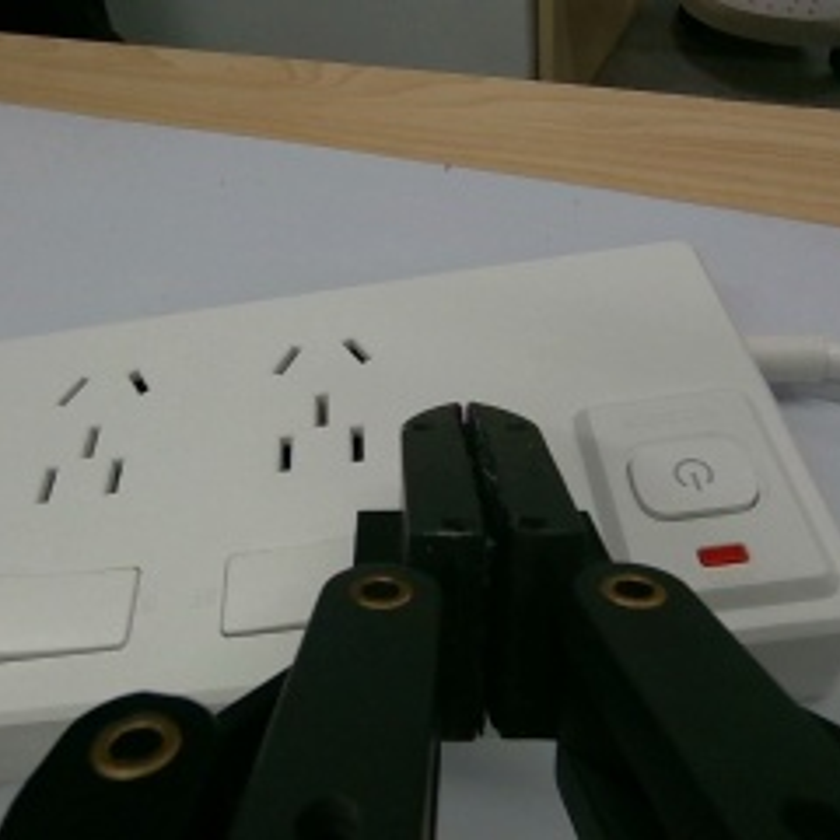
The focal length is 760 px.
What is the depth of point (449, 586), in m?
0.076
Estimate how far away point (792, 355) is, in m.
0.149
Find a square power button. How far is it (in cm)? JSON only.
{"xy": [694, 477], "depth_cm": 11.5}
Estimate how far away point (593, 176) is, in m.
0.257
